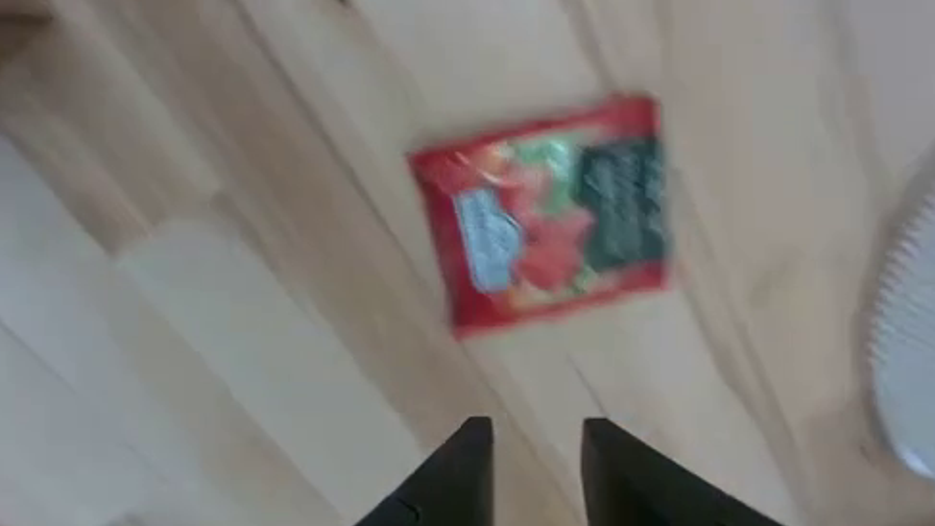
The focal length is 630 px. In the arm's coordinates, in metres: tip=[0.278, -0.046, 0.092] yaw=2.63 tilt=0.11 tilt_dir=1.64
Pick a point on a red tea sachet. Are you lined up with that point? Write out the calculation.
Red tea sachet: pixel (542, 192)
Going straight down, the gripper lands at: (492, 249)
Error right in the picture ~ 0.016 m
Error up in the picture ~ 0.019 m
Picture right, in the arm's axes = (cos(yaw), sin(yaw)) = (cos(2.63), sin(2.63)) = (-0.872, 0.490)
Picture up, in the arm's axes = (-sin(yaw), cos(yaw)) = (-0.490, -0.872)
Move = error right * picture right + error up * picture up = 0.016 * (-0.872, 0.490) + 0.019 * (-0.490, -0.872) = (-0.023, -0.009) m
New position = tip + move = (0.278, -0.046) + (-0.023, -0.009) = (0.255, -0.055) m
Length of the move = sqrt((-0.023)**2 + (-0.009)**2) = 0.025 m
Lined up (within 0.02 m)? 0.025 >= 0.02, so no
